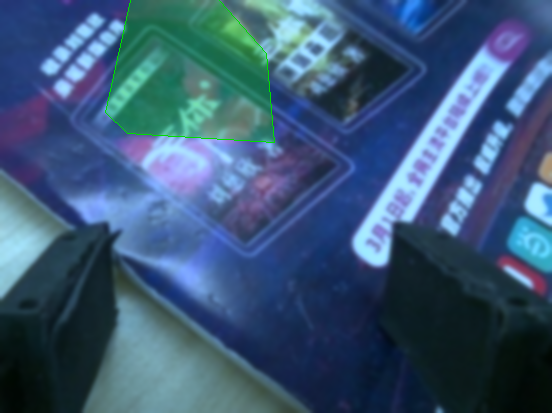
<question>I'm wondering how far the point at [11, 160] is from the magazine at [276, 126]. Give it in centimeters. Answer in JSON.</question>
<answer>{"estimate_cm": 6.1}</answer>
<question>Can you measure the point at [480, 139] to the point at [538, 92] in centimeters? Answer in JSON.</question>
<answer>{"estimate_cm": 3.1}</answer>
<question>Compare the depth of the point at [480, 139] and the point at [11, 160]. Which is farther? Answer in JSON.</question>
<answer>{"estimate": "point at [480, 139]"}</answer>
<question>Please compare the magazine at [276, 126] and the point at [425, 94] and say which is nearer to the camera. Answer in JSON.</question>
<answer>{"estimate": "magazine at [276, 126]"}</answer>
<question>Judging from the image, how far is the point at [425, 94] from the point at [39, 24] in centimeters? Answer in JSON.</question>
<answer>{"estimate_cm": 10.4}</answer>
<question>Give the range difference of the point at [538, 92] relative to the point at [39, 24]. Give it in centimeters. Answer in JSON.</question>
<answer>{"estimate_cm": 3.9}</answer>
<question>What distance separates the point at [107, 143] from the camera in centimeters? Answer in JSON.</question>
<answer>{"estimate_cm": 10.0}</answer>
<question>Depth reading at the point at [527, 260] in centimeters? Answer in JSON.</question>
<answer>{"estimate_cm": 11.5}</answer>
